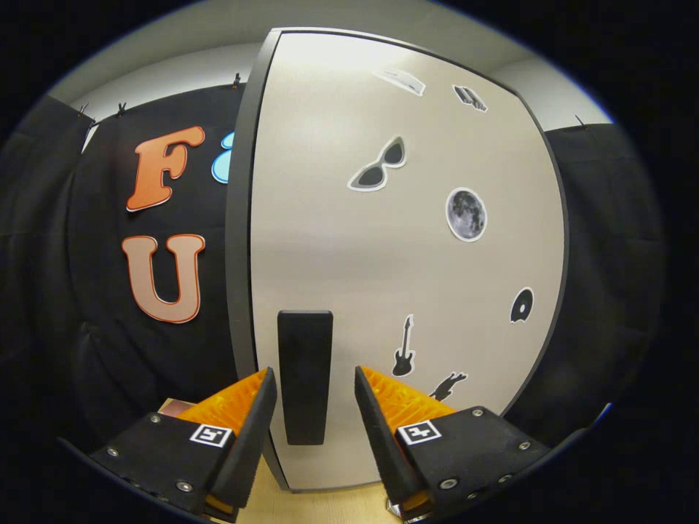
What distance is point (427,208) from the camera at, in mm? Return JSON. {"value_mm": 164}
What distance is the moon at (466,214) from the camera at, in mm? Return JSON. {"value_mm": 172}
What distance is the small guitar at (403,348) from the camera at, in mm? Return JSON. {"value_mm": 171}
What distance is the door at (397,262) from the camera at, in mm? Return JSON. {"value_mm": 162}
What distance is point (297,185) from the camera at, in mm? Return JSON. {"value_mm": 143}
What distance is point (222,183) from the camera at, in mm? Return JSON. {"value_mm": 551}
